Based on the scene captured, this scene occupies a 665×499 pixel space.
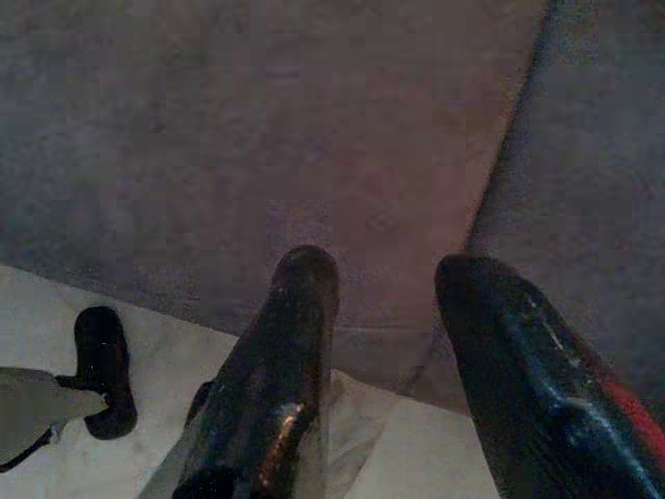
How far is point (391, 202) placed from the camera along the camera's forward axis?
20.1cm

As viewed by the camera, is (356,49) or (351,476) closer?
(356,49)

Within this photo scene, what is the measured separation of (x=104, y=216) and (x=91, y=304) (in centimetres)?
49.4

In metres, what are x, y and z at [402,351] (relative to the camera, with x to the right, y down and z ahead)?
(0.041, 0.060, 0.238)

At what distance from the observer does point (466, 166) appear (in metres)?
0.20

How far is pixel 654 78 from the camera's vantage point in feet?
0.64

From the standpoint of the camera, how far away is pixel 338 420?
0.65 metres

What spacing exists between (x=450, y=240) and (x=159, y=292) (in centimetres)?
16.3

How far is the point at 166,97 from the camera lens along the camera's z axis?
0.613 ft

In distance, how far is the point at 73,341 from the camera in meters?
0.62

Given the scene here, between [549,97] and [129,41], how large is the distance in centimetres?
19.9

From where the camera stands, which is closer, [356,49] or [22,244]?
[356,49]

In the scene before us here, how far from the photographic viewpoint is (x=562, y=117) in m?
0.20

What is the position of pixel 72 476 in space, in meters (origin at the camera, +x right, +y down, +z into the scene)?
(-0.373, 0.331, 0.604)

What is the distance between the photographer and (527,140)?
0.20 meters

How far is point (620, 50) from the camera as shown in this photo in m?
0.20

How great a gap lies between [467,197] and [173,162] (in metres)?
0.14

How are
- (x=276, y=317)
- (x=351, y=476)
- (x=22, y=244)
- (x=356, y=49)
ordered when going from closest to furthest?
(x=276, y=317)
(x=356, y=49)
(x=22, y=244)
(x=351, y=476)

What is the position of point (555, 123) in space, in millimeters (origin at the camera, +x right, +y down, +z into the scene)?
(111, -61, 203)

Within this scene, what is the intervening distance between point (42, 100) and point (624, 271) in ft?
0.93

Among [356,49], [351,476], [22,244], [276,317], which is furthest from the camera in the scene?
[351,476]

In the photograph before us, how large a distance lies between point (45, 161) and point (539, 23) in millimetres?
247

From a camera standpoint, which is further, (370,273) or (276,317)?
(370,273)
